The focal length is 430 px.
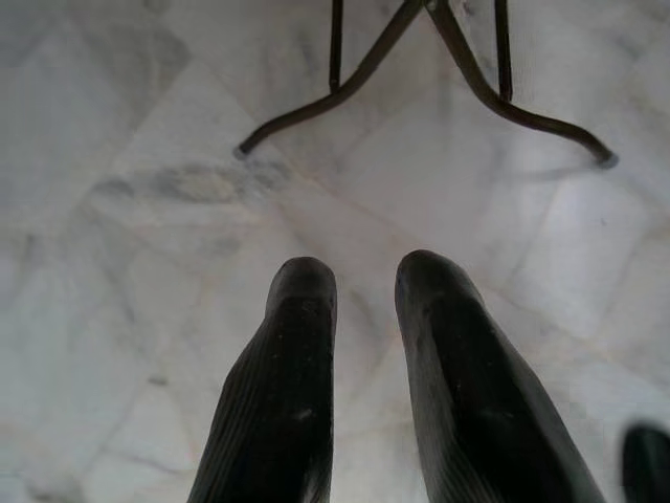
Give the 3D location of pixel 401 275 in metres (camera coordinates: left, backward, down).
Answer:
(-0.014, -0.097, 0.005)

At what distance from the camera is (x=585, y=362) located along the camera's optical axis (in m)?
0.64

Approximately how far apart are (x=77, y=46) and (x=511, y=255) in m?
0.95

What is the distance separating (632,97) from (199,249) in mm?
818

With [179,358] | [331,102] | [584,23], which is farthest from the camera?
[584,23]

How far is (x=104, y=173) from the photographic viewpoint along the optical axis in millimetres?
839

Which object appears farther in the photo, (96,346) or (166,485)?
(96,346)

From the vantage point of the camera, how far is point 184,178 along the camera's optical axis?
0.81 meters

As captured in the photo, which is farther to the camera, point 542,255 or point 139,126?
point 139,126

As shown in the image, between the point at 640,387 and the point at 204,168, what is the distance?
0.80 meters

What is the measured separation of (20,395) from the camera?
785 mm

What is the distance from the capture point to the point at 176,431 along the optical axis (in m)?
0.69

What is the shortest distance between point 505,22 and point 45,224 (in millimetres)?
905

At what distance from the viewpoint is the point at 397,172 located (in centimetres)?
75.5

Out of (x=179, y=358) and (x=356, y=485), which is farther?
(x=179, y=358)

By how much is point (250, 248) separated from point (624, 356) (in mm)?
611

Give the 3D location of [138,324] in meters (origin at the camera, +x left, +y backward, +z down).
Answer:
(0.354, -0.762, 0.129)

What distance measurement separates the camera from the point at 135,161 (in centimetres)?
83.4

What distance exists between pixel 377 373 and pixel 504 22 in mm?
579

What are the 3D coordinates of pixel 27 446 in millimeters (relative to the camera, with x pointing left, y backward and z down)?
(548, -759, 345)

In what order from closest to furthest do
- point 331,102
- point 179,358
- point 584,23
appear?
1. point 331,102
2. point 179,358
3. point 584,23

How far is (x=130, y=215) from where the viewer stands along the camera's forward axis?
81.7 centimetres

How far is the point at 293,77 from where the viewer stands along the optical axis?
0.83 metres
